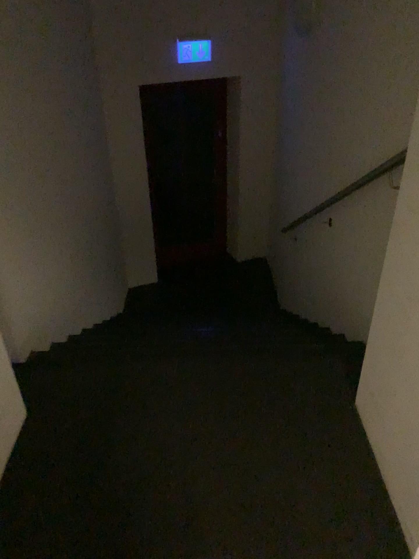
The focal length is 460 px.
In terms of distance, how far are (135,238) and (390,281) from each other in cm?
388

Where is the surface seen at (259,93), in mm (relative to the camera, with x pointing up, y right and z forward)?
(1802, 513, 4645)

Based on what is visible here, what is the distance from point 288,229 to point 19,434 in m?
2.99

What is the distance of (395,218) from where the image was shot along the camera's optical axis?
1.33m

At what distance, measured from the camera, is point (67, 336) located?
280cm

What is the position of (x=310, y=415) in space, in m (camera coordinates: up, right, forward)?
(-0.52, 0.37, 1.69)

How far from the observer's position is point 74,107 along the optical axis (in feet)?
10.5

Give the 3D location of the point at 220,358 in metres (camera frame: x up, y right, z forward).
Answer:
(-0.38, 0.05, 2.07)

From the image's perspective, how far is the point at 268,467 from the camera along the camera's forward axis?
1.52 meters

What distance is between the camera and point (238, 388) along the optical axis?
1.83 metres

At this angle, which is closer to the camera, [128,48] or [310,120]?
[310,120]

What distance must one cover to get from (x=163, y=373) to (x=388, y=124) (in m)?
1.37

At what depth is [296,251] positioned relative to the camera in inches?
148

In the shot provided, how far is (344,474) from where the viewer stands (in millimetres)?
1489

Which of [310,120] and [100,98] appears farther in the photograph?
[100,98]

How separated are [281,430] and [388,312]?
1.90 ft

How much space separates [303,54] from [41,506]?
10.5 feet

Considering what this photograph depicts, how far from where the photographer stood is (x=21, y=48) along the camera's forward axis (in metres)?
2.27

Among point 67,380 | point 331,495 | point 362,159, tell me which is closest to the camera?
point 331,495

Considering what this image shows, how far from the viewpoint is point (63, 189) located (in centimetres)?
287

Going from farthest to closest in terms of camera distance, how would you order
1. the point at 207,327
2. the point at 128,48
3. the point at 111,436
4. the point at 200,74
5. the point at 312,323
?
the point at 200,74, the point at 128,48, the point at 312,323, the point at 207,327, the point at 111,436

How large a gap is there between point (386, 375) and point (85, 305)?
7.66 ft

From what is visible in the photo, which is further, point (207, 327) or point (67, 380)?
point (207, 327)
